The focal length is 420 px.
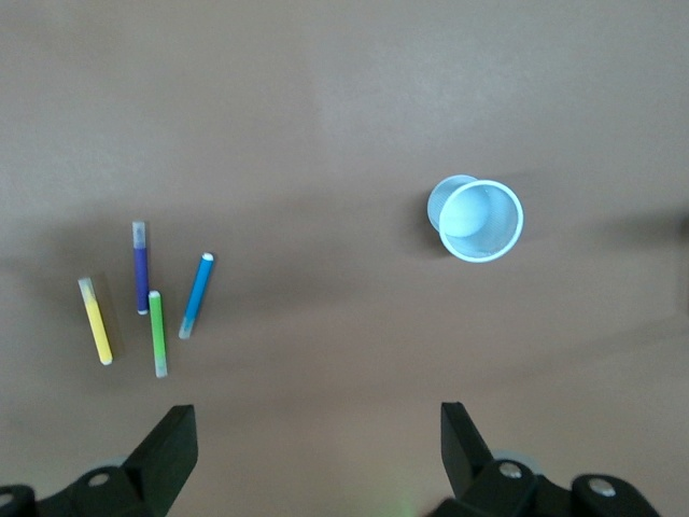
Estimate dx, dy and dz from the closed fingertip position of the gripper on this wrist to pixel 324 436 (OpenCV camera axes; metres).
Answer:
(-0.024, 0.213, 0.479)

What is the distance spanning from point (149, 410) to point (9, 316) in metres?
0.247

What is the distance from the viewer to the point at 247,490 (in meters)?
0.677

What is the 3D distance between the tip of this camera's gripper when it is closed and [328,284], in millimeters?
414

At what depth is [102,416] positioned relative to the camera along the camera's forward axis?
2.136 ft

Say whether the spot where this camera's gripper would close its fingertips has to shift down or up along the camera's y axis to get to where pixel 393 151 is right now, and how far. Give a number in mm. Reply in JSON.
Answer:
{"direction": "up", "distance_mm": 197}

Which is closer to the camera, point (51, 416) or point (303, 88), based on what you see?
point (303, 88)

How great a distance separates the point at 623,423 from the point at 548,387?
0.433ft

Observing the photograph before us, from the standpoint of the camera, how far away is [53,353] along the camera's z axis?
62.5 centimetres

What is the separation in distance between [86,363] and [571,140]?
74.8 centimetres

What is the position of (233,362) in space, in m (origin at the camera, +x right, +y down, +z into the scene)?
(-0.168, 0.151, 0.615)

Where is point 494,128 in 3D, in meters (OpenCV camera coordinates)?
(0.183, -0.163, 0.513)

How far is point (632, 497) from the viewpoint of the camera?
9.3cm

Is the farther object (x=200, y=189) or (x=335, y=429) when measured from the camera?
(x=335, y=429)

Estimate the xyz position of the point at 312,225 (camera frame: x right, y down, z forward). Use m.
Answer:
(-0.045, -0.046, 0.556)

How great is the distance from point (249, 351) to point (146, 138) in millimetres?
322

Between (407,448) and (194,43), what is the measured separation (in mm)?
637

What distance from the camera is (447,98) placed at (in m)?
0.507

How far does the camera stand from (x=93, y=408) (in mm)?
648

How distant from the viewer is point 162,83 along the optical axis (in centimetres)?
51.7

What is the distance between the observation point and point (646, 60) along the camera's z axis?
1.592ft

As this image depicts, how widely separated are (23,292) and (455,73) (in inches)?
26.30

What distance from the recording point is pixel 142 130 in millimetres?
533

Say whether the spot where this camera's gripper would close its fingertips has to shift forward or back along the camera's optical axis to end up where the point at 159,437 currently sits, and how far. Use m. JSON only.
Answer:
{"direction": "back", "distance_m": 0.038}

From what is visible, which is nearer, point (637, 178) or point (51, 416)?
point (637, 178)
